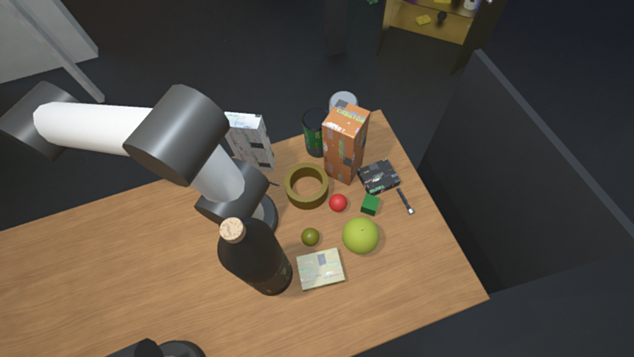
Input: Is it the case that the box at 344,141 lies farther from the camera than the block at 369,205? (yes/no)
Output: no
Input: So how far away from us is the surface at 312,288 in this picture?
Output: Roughly 654mm from the viewpoint.
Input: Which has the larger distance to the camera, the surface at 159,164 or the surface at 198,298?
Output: My answer is the surface at 198,298.
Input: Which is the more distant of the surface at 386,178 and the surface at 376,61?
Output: The surface at 376,61 is the farther one.
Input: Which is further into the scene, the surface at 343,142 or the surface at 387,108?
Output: The surface at 387,108, by depth.
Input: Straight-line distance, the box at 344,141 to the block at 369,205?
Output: Around 174mm, point to point.
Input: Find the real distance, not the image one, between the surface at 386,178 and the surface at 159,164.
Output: Straight line: 495mm.
